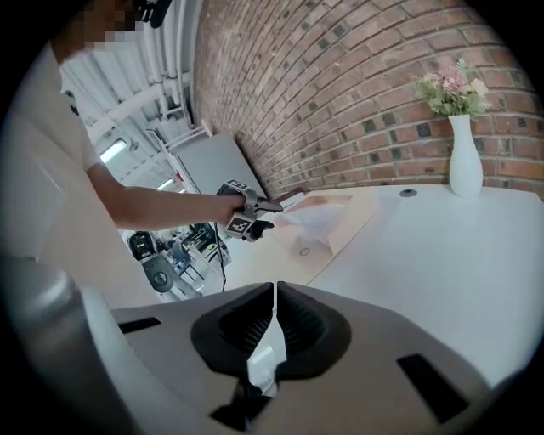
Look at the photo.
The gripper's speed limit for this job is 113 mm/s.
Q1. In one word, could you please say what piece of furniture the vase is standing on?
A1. Table

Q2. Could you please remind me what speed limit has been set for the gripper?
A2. 113 mm/s

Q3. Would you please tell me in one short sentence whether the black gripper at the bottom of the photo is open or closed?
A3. The gripper looks almost closed, with only a narrow gap between its fingers.

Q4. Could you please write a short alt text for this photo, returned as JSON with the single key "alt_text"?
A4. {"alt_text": "Wrist-camera view of a white table beside a brick wall, with a vase of flowers and a person reaching over the table wearing a device on their hand."}

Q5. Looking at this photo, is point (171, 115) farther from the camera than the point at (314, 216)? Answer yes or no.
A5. yes

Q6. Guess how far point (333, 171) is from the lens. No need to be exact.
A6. Depth: 63 centimetres.

